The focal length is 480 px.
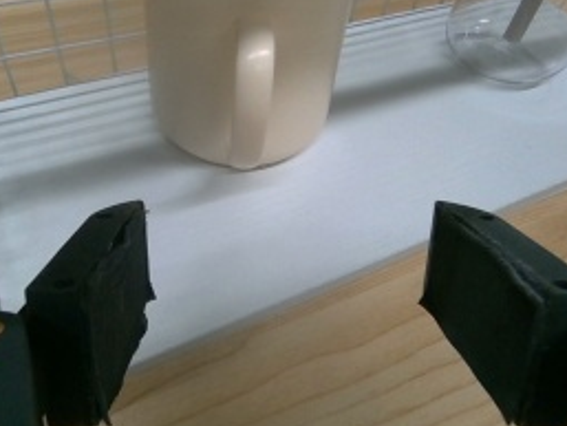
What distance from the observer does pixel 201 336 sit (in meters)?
0.167

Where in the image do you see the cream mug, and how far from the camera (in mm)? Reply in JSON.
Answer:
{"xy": [248, 47], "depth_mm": 143}

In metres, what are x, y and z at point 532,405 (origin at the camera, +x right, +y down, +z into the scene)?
(0.037, 0.029, 0.076)

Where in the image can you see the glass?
(519, 36)

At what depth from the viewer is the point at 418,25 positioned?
31.2 centimetres

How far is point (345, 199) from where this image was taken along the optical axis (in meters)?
0.214

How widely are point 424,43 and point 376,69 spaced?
47mm

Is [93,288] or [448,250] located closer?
[93,288]

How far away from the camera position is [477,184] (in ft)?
0.760

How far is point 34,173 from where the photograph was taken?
0.198 m

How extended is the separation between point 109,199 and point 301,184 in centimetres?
8.4

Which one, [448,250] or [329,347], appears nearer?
[448,250]

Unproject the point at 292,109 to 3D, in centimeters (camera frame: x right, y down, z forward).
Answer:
(0.3, -4.2, 19.5)

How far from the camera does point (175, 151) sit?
21.7 cm

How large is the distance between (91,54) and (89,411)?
252mm

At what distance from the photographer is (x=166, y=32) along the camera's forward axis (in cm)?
17.0

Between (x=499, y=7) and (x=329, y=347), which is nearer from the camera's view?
(x=329, y=347)

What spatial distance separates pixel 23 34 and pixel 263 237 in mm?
210

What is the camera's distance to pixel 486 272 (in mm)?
85
